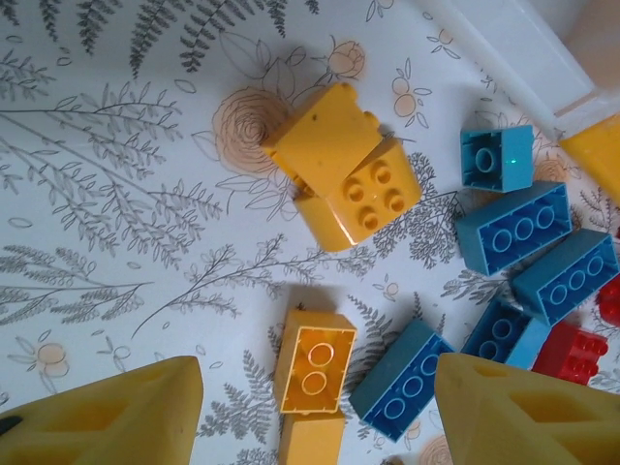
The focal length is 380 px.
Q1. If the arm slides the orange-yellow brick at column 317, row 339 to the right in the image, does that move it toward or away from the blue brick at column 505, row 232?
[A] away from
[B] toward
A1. [B] toward

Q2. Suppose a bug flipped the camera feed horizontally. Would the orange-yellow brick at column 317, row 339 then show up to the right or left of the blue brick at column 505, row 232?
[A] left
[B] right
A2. [B] right

